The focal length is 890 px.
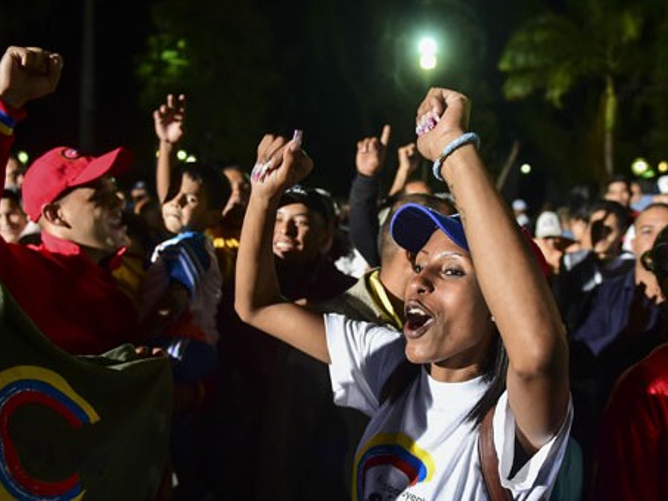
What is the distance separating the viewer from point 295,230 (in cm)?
498

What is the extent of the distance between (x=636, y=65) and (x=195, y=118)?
16.7m

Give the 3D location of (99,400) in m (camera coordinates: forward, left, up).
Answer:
(2.79, 0.72, -0.46)

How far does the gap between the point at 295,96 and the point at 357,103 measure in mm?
2696

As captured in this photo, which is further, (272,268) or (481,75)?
(481,75)

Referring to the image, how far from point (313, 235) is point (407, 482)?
270 centimetres

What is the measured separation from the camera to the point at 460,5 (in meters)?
36.5

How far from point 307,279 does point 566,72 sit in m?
31.0

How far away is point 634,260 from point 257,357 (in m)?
2.30

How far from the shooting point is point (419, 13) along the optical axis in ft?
117

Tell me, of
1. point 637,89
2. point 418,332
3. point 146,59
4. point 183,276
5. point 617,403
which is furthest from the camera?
point 637,89

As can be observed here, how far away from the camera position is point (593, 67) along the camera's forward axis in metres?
33.1

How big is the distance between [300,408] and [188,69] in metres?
22.8

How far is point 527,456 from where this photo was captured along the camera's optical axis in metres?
2.17

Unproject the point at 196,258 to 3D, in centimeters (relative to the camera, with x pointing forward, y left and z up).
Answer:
(425, 65, -4)

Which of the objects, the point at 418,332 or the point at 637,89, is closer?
the point at 418,332

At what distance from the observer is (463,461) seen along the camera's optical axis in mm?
2390

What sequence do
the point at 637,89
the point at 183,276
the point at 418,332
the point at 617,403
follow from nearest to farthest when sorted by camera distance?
the point at 418,332 → the point at 617,403 → the point at 183,276 → the point at 637,89

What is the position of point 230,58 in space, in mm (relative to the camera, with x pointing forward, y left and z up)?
(26381, 3023, 5654)

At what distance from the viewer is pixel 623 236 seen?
7.21 metres

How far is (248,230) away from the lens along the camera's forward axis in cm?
299

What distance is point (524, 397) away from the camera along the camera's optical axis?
2.06 meters

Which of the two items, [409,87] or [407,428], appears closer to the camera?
[407,428]
